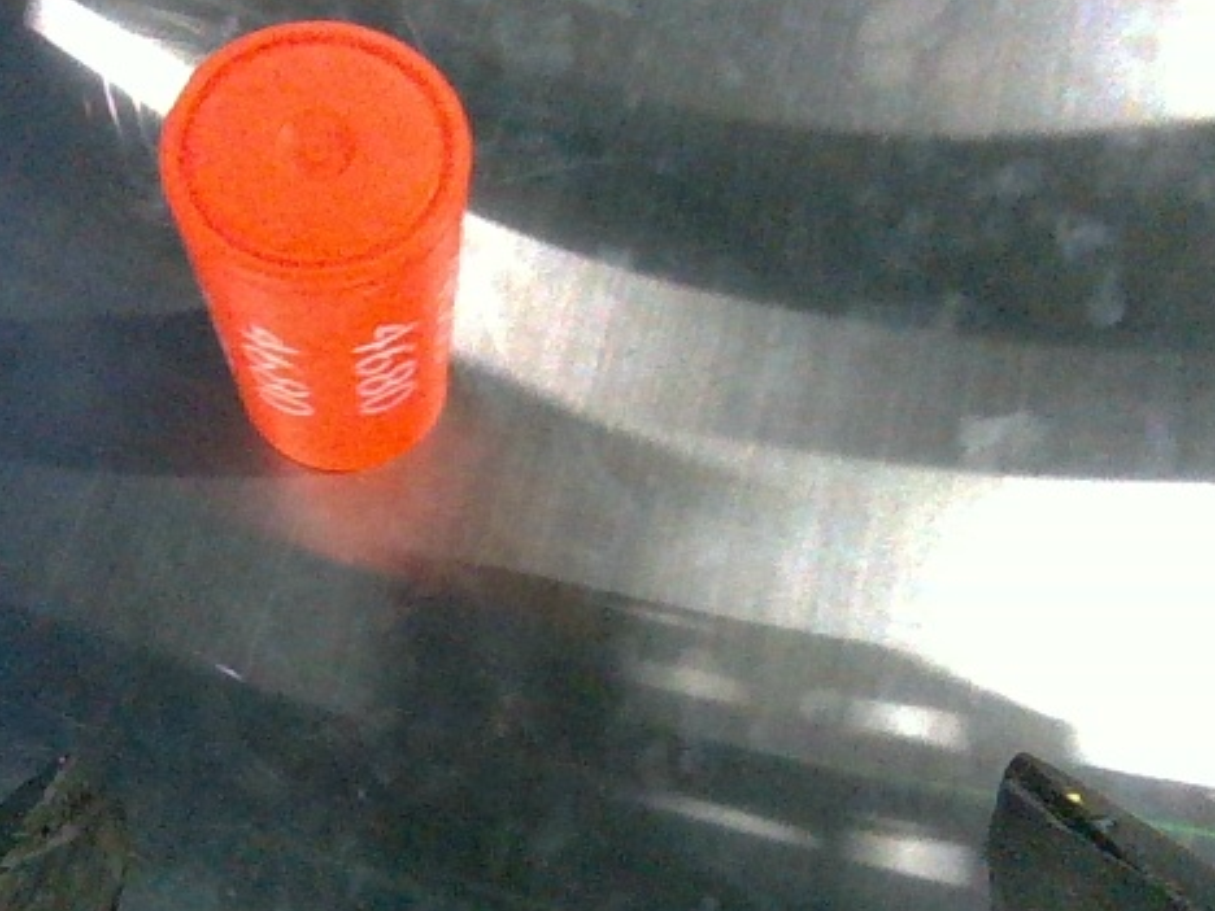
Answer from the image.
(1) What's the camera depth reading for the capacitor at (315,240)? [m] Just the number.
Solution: 0.161
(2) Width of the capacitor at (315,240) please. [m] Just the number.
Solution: 0.048
